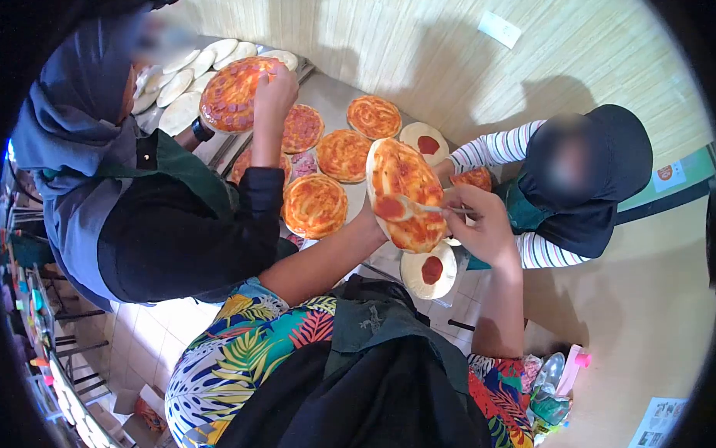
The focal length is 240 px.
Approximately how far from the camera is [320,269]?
1.080 ft

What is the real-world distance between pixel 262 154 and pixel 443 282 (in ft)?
2.181

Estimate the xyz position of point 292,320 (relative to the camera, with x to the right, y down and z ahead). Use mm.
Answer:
(-72, 103, 235)

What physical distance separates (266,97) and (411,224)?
0.290 metres

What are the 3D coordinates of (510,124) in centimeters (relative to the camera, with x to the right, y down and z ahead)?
(65.6, -44.0, 81.1)

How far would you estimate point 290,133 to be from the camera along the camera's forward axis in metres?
0.740

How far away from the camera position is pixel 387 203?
30.9 centimetres

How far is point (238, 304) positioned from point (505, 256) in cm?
34.4

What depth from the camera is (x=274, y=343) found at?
0.187 meters

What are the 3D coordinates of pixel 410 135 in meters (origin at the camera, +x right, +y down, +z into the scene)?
(0.187, -0.317, 0.795)

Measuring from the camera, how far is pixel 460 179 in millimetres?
841

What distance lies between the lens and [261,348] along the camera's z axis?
0.178 metres

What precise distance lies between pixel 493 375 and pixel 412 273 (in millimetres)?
468

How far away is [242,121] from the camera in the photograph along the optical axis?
0.391 m

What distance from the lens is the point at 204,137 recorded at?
42.3 centimetres

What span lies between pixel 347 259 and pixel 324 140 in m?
0.550

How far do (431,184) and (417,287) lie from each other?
41.5 cm

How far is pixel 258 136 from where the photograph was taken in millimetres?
310
